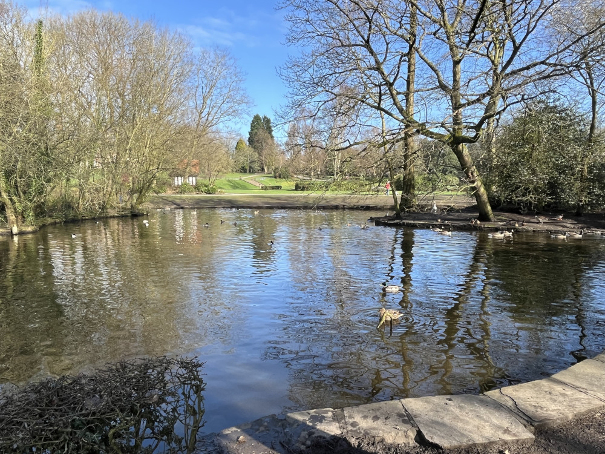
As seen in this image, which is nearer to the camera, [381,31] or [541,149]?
[381,31]

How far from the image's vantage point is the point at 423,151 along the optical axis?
1491 centimetres

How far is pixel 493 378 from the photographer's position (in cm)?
488

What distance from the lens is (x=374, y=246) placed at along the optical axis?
15.0 meters

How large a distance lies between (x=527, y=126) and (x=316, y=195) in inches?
1016

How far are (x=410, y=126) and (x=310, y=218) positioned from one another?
1292 centimetres

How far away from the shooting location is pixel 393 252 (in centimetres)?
1378

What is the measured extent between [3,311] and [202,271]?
438 cm

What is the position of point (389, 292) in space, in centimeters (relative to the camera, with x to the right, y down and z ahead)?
(176, 132, 847)

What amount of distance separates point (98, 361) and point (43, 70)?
19.3 metres

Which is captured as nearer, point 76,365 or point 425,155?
point 76,365

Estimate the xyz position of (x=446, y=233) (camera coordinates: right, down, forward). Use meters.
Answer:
(6.16, 0.30, 17.81)

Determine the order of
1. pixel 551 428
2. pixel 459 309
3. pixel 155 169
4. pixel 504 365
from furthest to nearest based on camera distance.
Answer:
pixel 155 169 → pixel 459 309 → pixel 504 365 → pixel 551 428

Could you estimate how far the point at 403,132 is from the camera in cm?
1504

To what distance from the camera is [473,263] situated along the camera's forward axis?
1176 centimetres

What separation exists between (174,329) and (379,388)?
3539mm

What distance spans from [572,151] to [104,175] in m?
25.8

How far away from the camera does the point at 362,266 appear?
37.7 feet

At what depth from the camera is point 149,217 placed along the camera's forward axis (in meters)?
29.6

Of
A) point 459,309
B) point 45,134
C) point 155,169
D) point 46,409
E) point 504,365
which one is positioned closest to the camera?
point 46,409

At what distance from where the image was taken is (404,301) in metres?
8.04

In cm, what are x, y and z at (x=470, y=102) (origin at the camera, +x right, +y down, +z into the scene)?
(540, -398, 1336)

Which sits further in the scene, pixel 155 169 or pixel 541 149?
pixel 155 169
